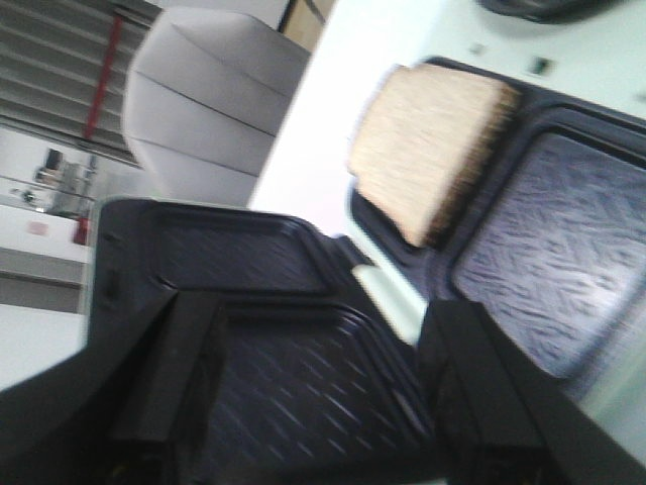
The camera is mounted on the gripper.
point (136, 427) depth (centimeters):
7.4
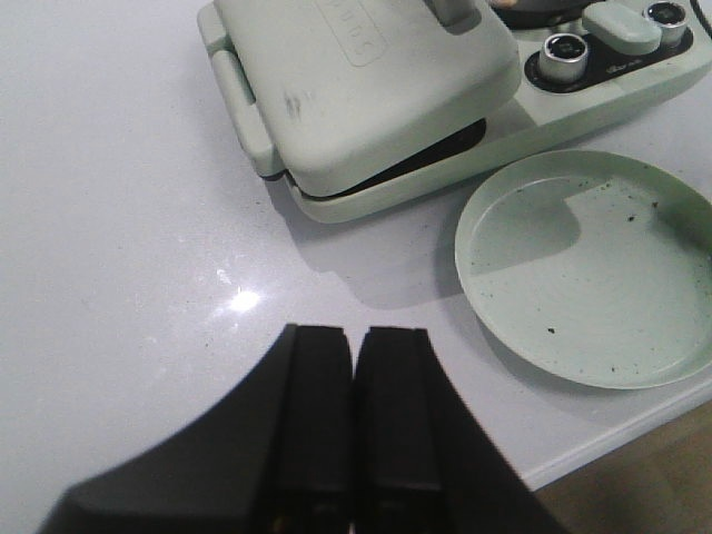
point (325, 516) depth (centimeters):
7.3
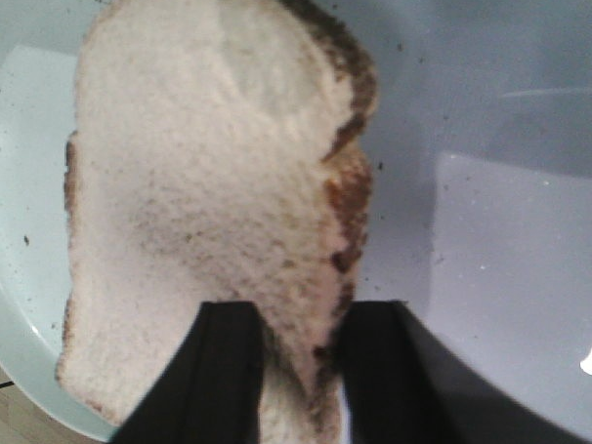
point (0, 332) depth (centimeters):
23.2
